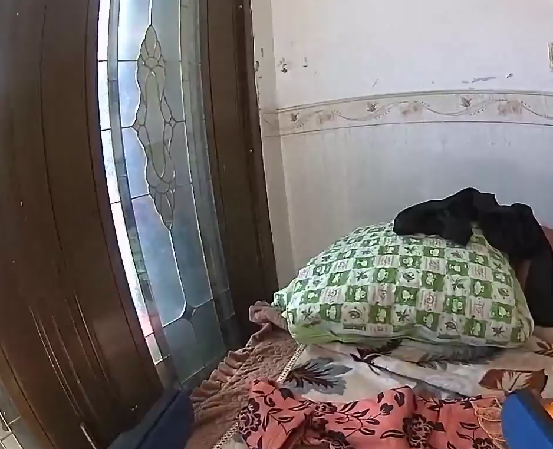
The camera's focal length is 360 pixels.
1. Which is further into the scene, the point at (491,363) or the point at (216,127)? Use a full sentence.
Of the pair the point at (491,363) and the point at (216,127), the one farther out is the point at (216,127).
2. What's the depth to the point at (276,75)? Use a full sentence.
The z-distance from the camera to the point at (276,75) is 128.5cm.
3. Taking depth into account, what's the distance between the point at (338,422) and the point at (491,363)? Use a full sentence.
The 3D distance between the point at (338,422) and the point at (491,363) comes to 34.0cm.
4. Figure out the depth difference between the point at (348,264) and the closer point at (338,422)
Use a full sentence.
The range offset of the point at (348,264) beyond the point at (338,422) is 25.9cm.
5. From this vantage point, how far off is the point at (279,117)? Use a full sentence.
By my estimate, the point at (279,117) is 131.7cm from the camera.
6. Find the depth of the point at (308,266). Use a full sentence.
By my estimate, the point at (308,266) is 80.9cm from the camera.
